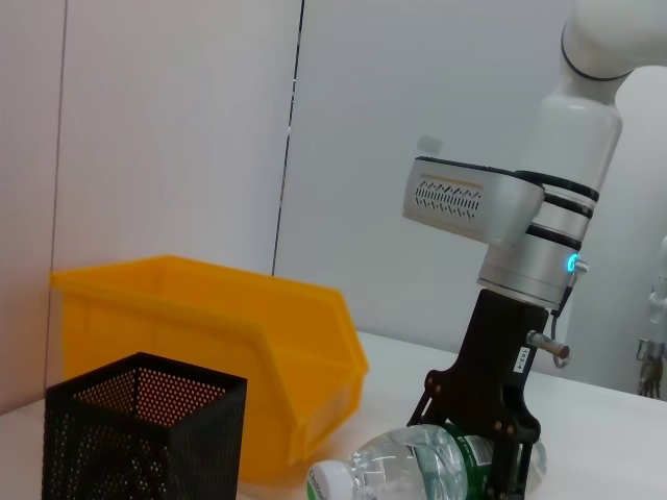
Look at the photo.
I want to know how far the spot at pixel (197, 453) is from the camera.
0.3m
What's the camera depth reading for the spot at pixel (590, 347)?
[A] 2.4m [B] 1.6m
[A] 2.4m
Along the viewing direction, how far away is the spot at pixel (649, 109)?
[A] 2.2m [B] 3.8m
[A] 2.2m
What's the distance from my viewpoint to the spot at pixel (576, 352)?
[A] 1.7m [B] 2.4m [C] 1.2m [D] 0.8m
[B] 2.4m
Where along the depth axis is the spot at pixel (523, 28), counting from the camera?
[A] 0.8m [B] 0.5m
[A] 0.8m
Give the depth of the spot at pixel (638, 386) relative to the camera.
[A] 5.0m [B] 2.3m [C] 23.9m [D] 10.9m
[B] 2.3m
